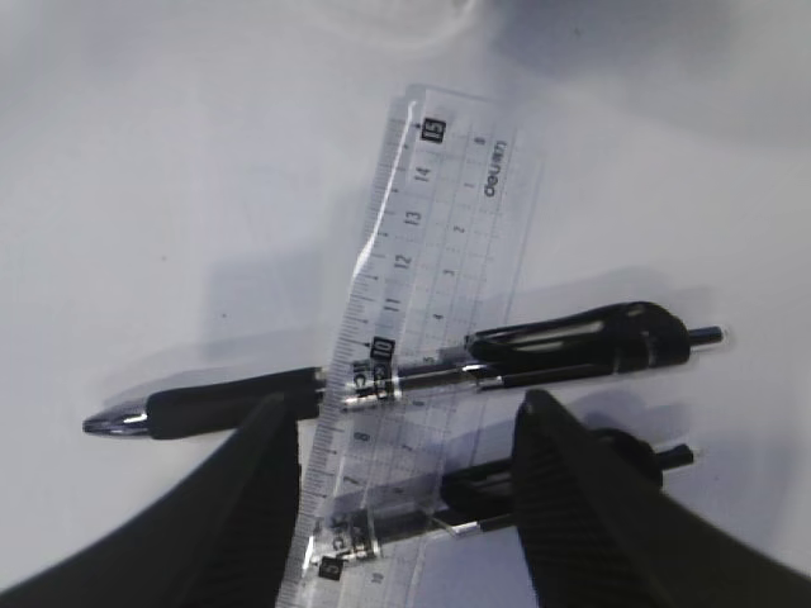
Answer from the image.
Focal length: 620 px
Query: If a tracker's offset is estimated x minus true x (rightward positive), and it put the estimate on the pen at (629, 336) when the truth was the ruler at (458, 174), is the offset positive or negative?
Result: positive
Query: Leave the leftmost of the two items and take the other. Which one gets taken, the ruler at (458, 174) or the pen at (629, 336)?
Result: the pen
